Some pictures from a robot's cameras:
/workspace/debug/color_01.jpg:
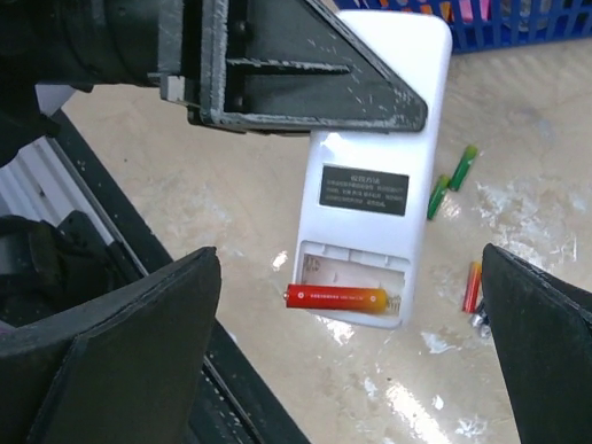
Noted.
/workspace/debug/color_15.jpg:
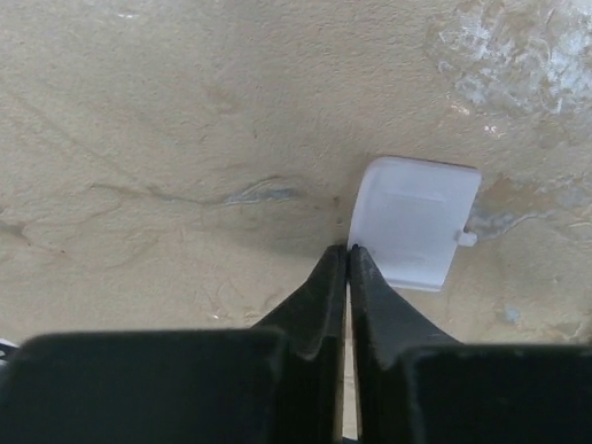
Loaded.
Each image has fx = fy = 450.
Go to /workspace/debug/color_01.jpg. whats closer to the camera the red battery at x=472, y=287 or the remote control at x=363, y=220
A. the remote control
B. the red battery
A.

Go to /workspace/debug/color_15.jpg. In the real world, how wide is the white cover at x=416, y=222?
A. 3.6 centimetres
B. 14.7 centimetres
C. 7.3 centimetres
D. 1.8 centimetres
A.

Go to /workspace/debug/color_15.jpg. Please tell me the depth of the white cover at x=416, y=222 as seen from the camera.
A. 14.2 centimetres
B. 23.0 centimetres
A.

